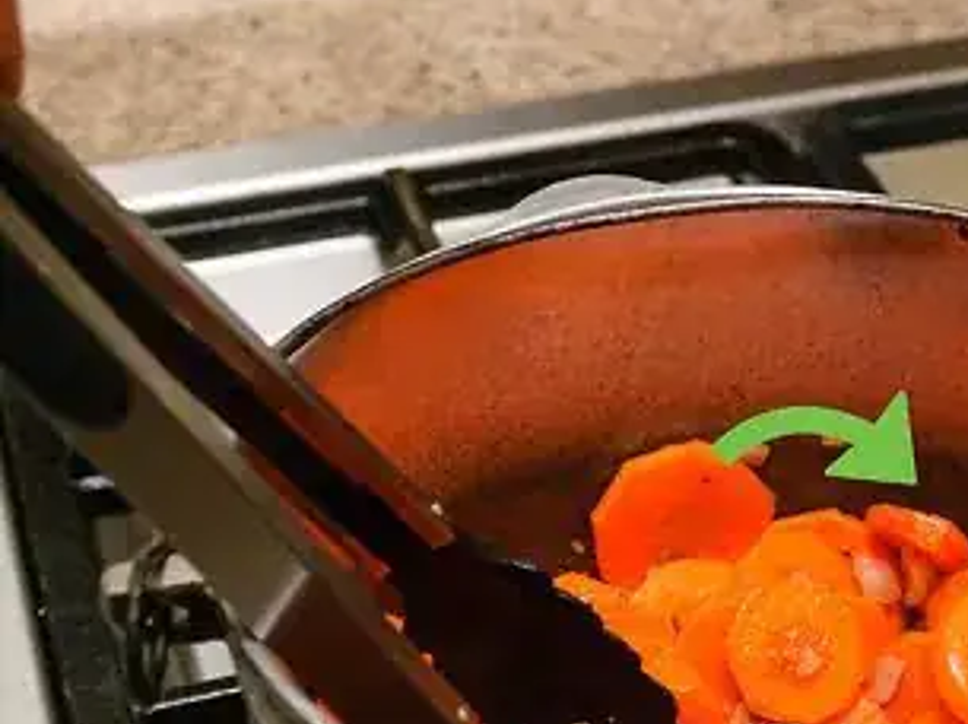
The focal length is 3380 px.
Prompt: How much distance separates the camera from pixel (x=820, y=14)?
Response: 0.985 m

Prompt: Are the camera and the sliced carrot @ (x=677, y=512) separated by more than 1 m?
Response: Nope

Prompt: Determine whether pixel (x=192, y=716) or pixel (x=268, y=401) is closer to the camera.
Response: Pixel (x=268, y=401)

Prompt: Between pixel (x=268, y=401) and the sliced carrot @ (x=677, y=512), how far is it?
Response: 0.156 m

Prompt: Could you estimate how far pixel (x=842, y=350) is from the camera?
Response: 0.739 m

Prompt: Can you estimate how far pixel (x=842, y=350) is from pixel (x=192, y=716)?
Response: 0.161 m

